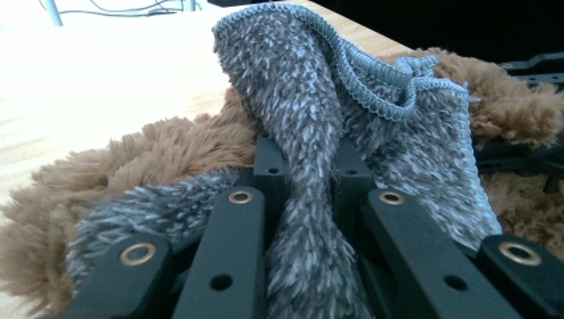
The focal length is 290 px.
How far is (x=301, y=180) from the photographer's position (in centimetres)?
8.5

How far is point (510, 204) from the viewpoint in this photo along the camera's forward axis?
16.5 centimetres

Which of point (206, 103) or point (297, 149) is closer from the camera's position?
point (297, 149)

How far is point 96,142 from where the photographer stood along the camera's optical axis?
8.90 inches

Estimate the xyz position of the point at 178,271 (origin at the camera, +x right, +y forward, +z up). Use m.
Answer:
(-0.025, 0.069, -0.027)

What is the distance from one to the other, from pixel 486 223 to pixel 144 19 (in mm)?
463

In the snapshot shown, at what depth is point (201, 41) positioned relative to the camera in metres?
0.381

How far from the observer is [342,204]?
0.083 m

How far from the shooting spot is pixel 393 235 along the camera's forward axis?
0.062 meters

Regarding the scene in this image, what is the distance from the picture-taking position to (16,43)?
311 mm

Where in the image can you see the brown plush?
(152,153)

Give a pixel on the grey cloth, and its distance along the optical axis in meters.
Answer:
(313, 173), 0.086 meters

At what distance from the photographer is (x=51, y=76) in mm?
279

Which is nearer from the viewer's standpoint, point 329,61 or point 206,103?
point 329,61

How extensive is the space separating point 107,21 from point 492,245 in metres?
0.469

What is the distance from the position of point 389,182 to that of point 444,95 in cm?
5.6

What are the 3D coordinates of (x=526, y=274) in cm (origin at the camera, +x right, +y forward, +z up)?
(4.6, 5.4, -2.2)

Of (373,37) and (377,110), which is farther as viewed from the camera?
(373,37)

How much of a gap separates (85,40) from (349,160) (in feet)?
1.256
